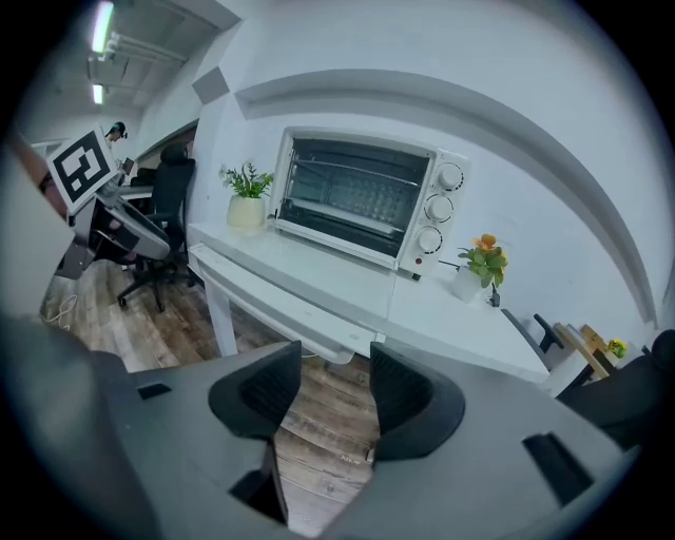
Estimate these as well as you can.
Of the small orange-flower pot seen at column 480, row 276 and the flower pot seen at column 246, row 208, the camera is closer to the small orange-flower pot.
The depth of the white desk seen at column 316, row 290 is 21 centimetres.
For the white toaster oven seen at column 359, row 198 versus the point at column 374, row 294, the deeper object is the white toaster oven seen at column 359, row 198.
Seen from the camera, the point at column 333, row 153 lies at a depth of 35 centimetres.
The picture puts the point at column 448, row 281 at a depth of 40 centimetres.
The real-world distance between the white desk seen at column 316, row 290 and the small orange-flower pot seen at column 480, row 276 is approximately 31 centimetres.
